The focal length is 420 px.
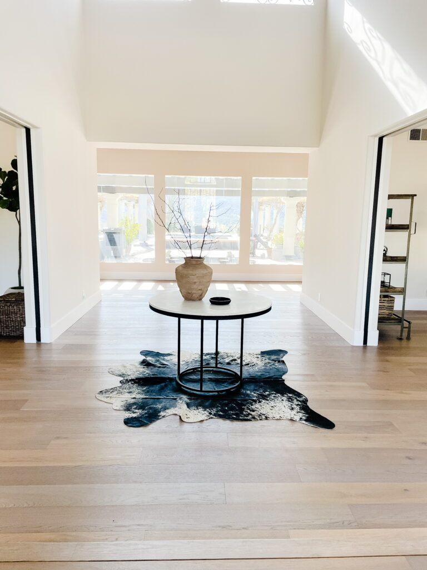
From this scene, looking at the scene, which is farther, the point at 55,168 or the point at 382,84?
the point at 55,168

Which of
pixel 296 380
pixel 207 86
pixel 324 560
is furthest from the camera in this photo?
pixel 207 86

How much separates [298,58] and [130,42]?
2.18m

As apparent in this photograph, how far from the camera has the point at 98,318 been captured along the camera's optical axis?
5484 millimetres

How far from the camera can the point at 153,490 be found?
2119 mm

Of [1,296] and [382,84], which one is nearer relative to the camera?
[382,84]

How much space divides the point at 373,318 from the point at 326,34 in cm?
372

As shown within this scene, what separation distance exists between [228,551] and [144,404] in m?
1.44

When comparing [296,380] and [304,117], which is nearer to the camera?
[296,380]

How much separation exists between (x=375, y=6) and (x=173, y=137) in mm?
2669

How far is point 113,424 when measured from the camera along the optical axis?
2764 millimetres

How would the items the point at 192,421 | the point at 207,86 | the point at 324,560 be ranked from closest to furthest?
the point at 324,560 → the point at 192,421 → the point at 207,86

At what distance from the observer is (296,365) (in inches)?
154

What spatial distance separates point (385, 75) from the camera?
12.3 ft

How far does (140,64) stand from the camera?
5.36 metres

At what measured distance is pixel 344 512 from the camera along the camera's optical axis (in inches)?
78.0

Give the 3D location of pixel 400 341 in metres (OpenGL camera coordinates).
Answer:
(2.14, -0.64, -4.75)

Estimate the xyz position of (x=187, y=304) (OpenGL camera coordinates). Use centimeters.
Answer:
(-20, -15, -315)

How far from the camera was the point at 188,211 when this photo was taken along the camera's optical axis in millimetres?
8906

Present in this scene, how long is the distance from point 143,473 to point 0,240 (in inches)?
167

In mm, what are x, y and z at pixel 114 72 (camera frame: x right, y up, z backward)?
(-1288, 2760, -5395)

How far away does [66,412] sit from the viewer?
116 inches

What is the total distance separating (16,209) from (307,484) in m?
4.13
